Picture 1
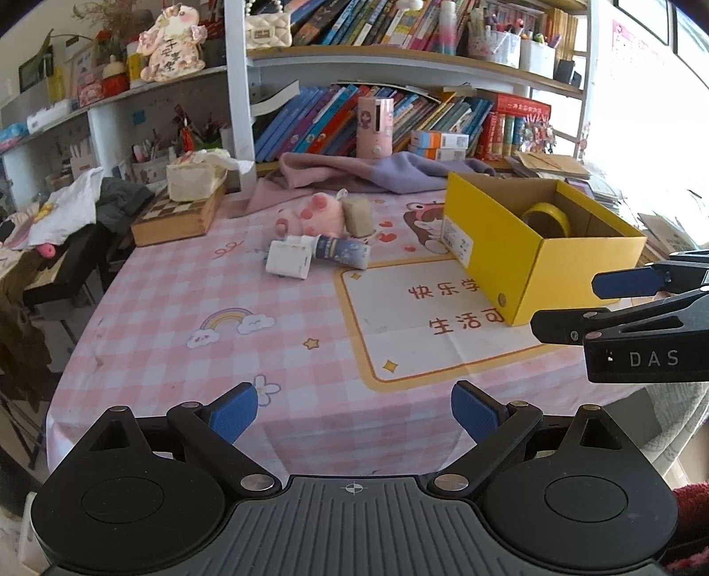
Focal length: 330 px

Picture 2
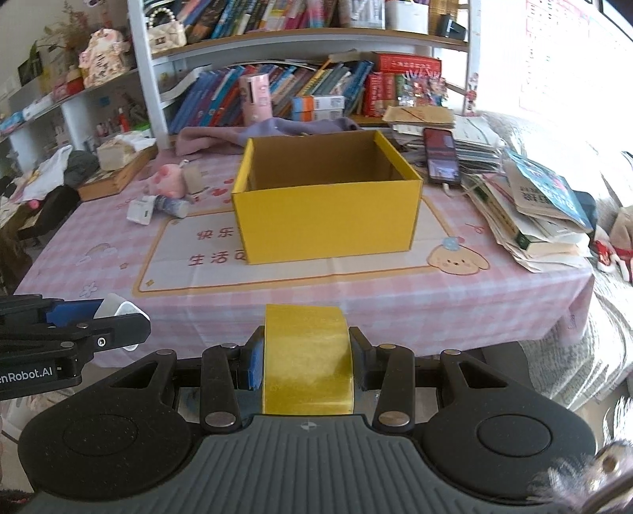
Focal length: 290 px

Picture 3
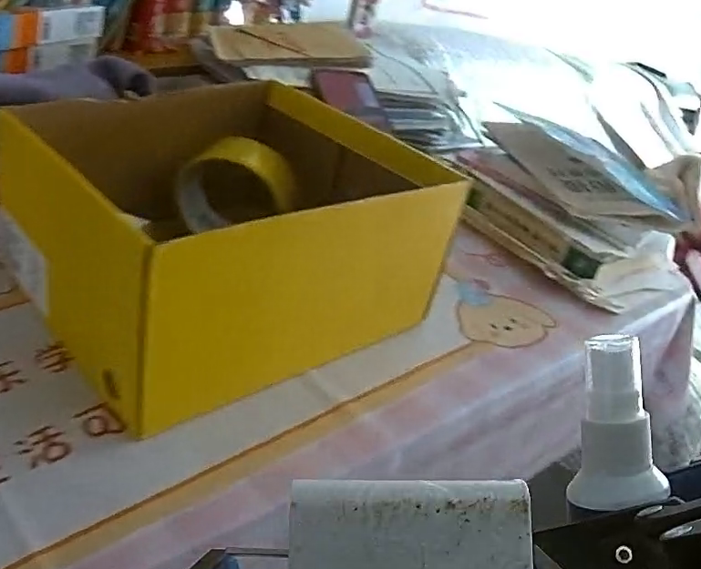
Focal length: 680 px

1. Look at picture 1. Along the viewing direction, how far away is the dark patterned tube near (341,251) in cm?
Approximately 43.1 cm.
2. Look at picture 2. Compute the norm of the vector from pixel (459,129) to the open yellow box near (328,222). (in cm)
Looks like 51.2 cm.
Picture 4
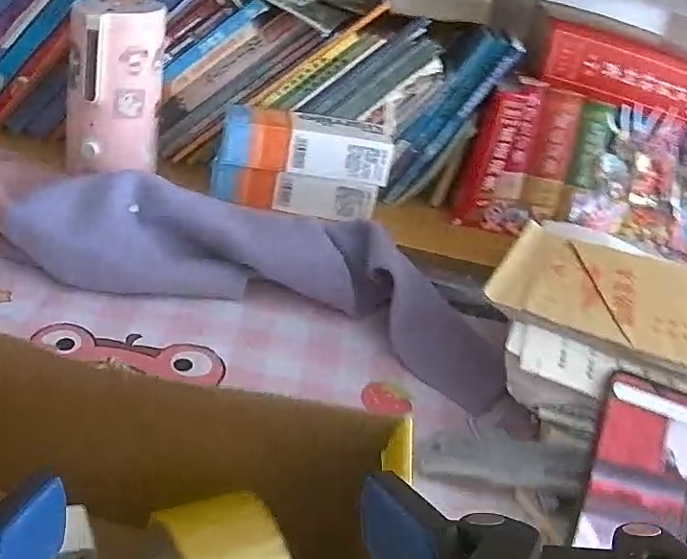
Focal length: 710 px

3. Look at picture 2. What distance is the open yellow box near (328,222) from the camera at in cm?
I'd estimate 38.0 cm.
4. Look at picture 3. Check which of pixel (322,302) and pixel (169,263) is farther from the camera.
Pixel (322,302) is farther.
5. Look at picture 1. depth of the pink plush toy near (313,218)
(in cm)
46.0 cm or so.
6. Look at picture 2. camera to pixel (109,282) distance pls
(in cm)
Roughly 41.3 cm from the viewpoint.
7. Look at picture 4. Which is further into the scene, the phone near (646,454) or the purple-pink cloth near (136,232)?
It would be the purple-pink cloth.
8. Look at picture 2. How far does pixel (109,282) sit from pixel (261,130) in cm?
I'd say 52.3 cm.
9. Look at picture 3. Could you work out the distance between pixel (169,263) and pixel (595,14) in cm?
I'd say 198.4 cm.
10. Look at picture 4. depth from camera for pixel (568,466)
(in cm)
44.2 cm from the camera.
